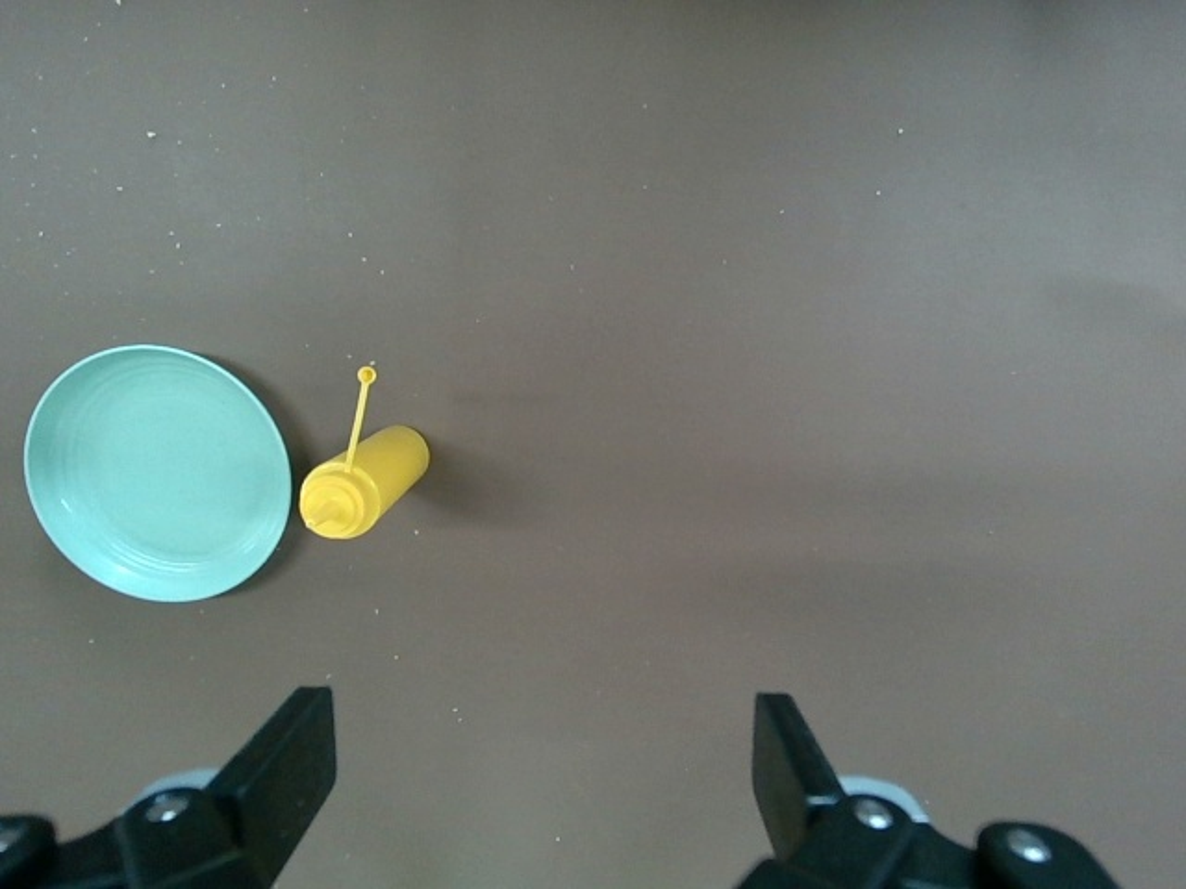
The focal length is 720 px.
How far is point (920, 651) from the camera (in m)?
0.597
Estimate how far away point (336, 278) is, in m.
0.535
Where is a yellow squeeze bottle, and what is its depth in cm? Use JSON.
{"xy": [356, 486], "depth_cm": 41.8}
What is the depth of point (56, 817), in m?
0.617
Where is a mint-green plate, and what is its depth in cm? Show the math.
Pixel: (158, 480)
Endpoints: (60, 376), (254, 570)
Size in pixels = sqrt((254 - 60)^2 + (570 - 376)^2) = 274 px
Real size: about 19.8 cm
Depth = focal length * real size / size in pixels = 720 * 19.8 / 274 = 52.0 cm
